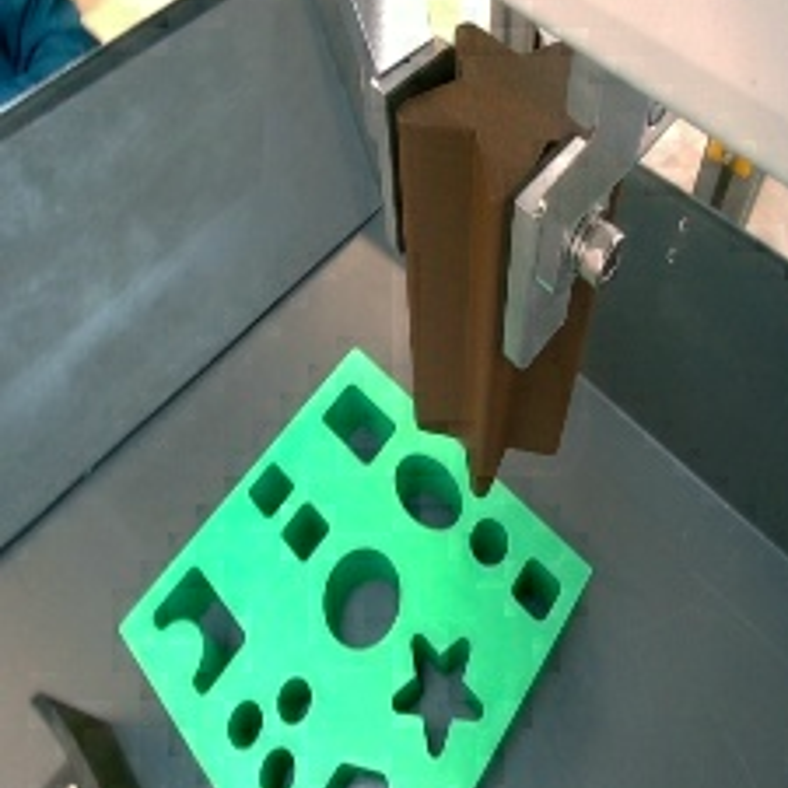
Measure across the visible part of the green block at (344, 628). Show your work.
Actual size ≈ 23.2 cm
Edges: (211, 516), (492, 753)
Apparent size = √((492 - 211)² + (753 - 516)²) = 368 px
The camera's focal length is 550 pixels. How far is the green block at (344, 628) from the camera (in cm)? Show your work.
Depth = focal length × actual size / apparent size = 550 × 23.2 / 368 = 34.7 cm
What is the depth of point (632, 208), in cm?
37.7
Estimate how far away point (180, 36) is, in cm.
49.4
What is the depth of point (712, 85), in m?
0.069
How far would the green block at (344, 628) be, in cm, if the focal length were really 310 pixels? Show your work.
Depth = focal length × actual size / apparent size = 310 × 23.2 / 368 = 19.5 cm
